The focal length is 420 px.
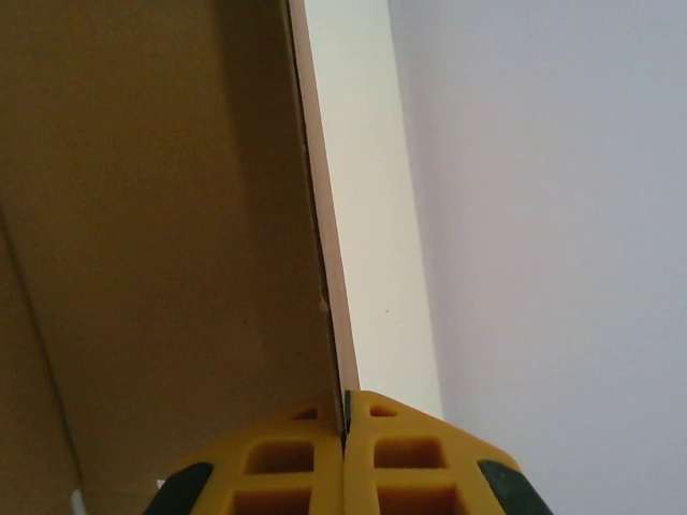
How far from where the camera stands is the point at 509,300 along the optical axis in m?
0.468

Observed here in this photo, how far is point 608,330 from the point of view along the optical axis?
0.432 m

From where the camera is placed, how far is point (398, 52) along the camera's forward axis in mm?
431

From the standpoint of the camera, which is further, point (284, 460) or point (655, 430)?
point (655, 430)

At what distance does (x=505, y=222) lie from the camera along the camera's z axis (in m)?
0.443

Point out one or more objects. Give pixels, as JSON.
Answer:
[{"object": "raised panel", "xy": [162, 216]}]

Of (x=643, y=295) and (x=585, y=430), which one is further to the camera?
(x=585, y=430)

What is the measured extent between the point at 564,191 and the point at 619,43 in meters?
0.132

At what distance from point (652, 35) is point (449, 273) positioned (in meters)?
0.282

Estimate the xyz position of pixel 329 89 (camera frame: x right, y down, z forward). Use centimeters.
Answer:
(-1.1, -11.5, 28.6)

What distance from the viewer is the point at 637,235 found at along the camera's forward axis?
39.3 cm

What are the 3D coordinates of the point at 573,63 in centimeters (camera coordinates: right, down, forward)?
(20.5, -17.3, 37.2)

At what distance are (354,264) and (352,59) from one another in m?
0.157

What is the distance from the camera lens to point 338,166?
0.297 m

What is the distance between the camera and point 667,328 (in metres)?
0.407

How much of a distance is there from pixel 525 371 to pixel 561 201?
20.3cm

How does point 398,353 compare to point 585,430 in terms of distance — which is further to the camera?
point 585,430

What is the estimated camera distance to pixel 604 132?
0.379 metres
